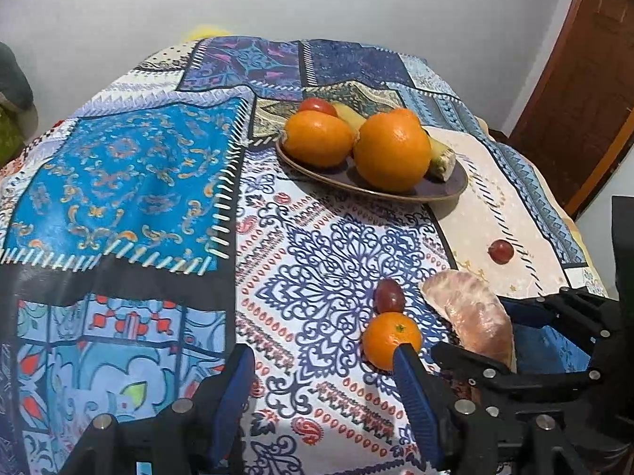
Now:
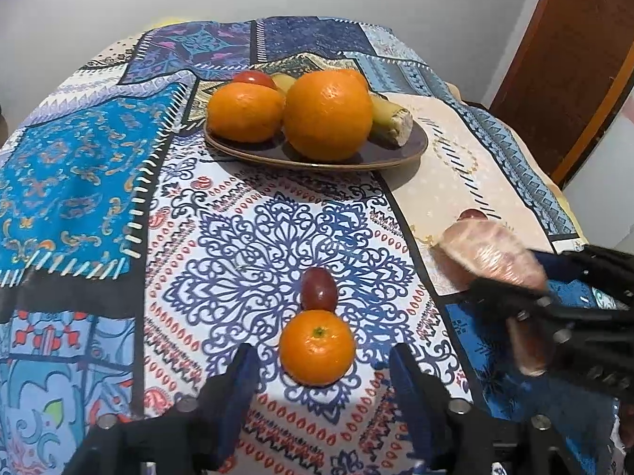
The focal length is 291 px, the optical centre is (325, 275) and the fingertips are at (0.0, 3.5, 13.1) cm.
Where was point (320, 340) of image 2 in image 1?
[402, 334]
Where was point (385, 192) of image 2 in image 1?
[433, 221]
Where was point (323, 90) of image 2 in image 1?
[395, 132]
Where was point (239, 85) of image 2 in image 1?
[312, 113]
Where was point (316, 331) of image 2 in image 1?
[398, 327]
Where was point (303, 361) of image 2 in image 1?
[387, 350]
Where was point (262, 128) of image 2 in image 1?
[335, 156]
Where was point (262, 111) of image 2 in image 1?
[336, 141]
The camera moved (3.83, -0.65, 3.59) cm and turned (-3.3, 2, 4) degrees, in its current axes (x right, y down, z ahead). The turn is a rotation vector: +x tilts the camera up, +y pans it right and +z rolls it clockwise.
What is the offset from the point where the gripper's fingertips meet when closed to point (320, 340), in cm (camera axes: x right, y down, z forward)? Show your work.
In image 1: (402, 334)
Lens distortion: small
Corrected for the turn = (402, 334) rotated by (3.3, -2, -4) degrees = (394, 311)
Parallax in x = 394 − 320 = 74 px
Pixels from centre = 394 − 325 = 69 px
Depth = (focal length × move right − pixels from centre × move ahead) / parallax = (291 × 3.83 − 69 × 3.59) / 74 = (1114.53 − 247.71) / 74 = 866.82 / 74 = 11.7 cm
Right of the camera = (x − centre x) × depth / focal length = (320 − 325) × 11.7 / 291 = -0.2 cm
Down from the camera = (y − centre y) × depth / focal length = (340 − 275) × 11.7 / 291 = 2.6 cm
Offset = (right, down, depth) − fingertips = (-0.2, 2.6, 11.7) − (0.0, 3.5, 13.1) = (-0.2, -0.9, -1.4) cm
Between the fingers? maybe
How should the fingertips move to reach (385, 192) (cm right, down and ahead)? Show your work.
In image 1: (433, 221)
Lens distortion: too large to triangulate
Depth by eye ≈ 20.4 cm
Right of the camera ≈ 4.4 cm
Down from the camera ≈ -6.1 cm
Offset = (right, down, depth) − fingertips = (4.4, -6.1, 20.4) − (0.0, 3.5, 13.1) = (4.4, -9.6, 7.3) cm
Between the fingers? no
